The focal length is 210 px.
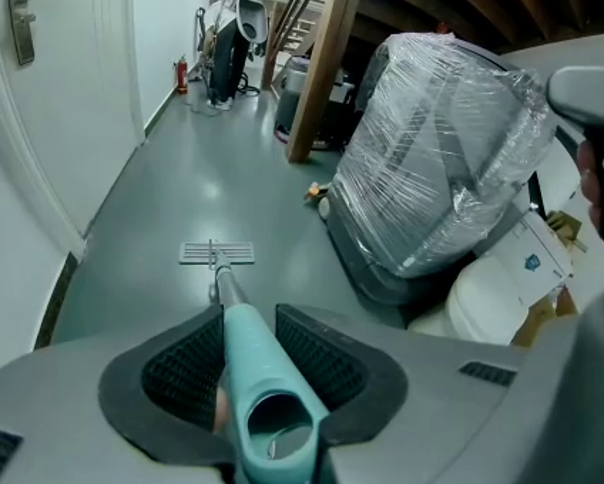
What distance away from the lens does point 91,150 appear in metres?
0.780

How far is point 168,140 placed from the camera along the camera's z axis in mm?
1638

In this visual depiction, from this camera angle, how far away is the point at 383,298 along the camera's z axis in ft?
3.956

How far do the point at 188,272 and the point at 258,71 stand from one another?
4659 millimetres

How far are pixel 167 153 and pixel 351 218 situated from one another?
1606mm

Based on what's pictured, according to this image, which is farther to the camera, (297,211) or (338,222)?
(297,211)

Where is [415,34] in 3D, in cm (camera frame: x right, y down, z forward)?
(57.5, -87.3, 68.2)

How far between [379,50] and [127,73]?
5.632 ft

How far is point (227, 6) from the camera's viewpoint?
130.5 cm

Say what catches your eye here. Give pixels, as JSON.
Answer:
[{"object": "flat mop", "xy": [264, 412]}]

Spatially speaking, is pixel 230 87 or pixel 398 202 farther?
pixel 230 87

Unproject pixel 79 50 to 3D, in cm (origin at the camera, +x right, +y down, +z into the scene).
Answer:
(-101.4, -89.5, 40.5)

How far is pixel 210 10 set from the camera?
5.107 ft

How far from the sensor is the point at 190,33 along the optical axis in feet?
7.418

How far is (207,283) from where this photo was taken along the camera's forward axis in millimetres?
1049

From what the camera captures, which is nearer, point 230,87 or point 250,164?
point 250,164

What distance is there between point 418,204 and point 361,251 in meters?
0.421

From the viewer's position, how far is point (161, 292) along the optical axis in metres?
0.925
